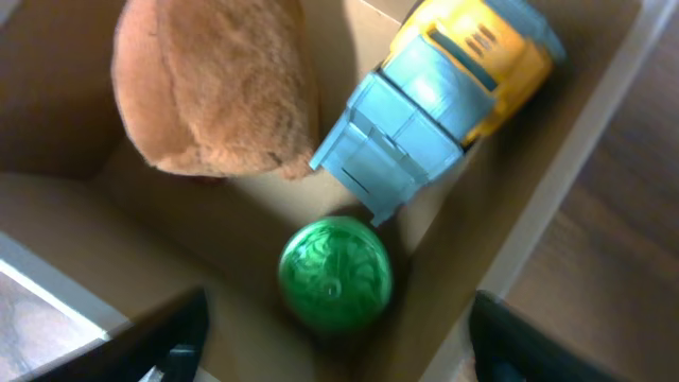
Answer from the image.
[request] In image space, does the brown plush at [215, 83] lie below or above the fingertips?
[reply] Above.
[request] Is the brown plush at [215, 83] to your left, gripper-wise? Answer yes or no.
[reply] Yes.
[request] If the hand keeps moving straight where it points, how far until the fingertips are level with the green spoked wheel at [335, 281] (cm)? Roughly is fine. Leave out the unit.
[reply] 5
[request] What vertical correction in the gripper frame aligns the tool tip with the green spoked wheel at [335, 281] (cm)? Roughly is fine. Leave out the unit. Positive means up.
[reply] -3
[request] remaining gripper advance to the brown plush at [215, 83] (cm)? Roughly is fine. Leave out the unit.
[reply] 6
